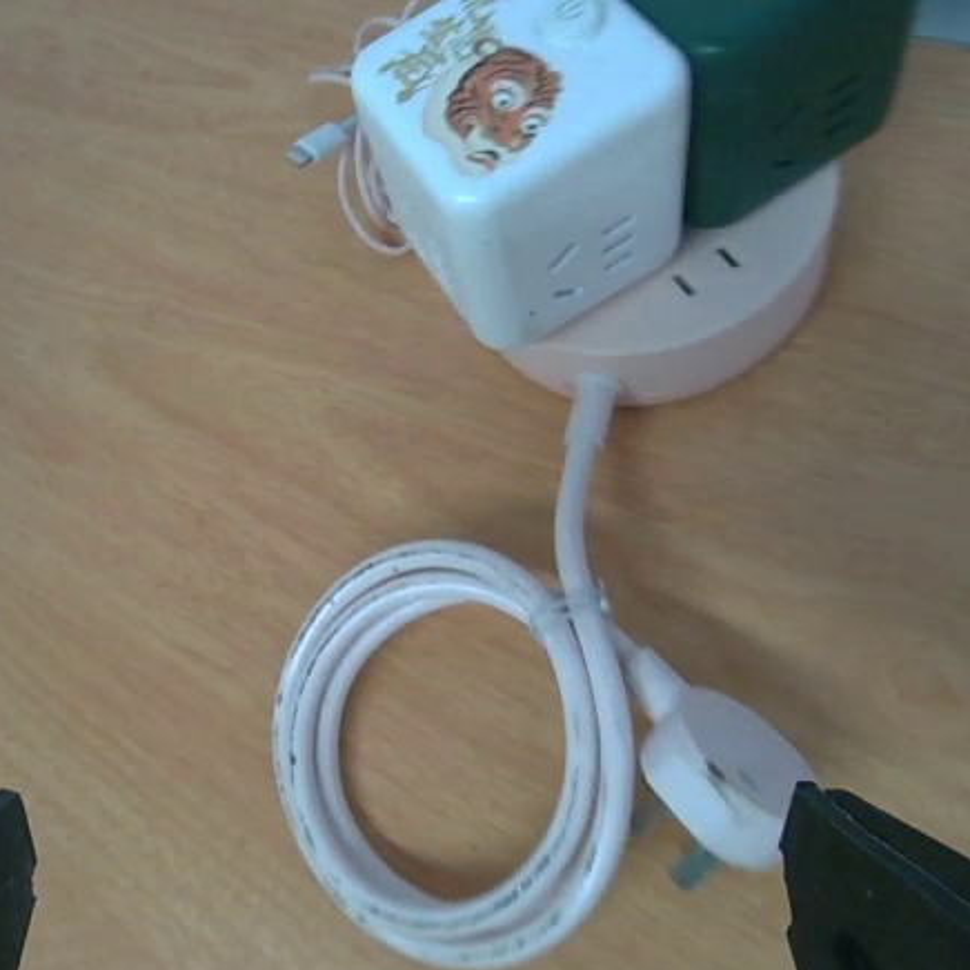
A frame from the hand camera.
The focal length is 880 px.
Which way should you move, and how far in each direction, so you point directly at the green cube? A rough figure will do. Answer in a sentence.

Aiming the tool tip at the green cube without moving forward requires 79 millimetres right and 78 millimetres up.

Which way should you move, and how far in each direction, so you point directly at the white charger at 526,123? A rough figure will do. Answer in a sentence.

Aiming the tool tip at the white charger at 526,123 without moving forward requires 23 millimetres right and 69 millimetres up.

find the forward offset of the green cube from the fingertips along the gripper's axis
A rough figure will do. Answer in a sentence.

In the gripper's forward direction, the gap from the tips to the green cube measures 130 millimetres.

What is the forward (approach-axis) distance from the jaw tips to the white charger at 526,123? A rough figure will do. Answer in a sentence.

The remaining forward travel before the fingers are even with the white charger at 526,123 is 116 millimetres.

